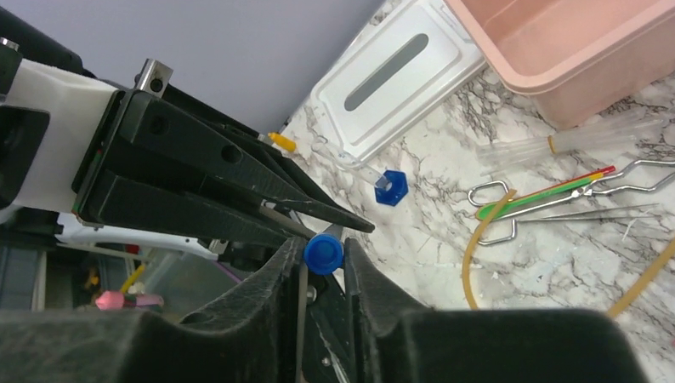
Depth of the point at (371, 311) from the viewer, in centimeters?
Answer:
Roughly 7.3 cm
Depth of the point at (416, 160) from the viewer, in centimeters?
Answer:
Roughly 53.2 cm
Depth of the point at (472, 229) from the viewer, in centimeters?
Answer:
Roughly 45.0 cm
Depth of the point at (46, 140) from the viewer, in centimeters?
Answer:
Roughly 14.5 cm
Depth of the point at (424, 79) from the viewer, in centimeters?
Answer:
Roughly 54.6 cm
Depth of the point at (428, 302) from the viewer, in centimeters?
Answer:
Roughly 45.6 cm
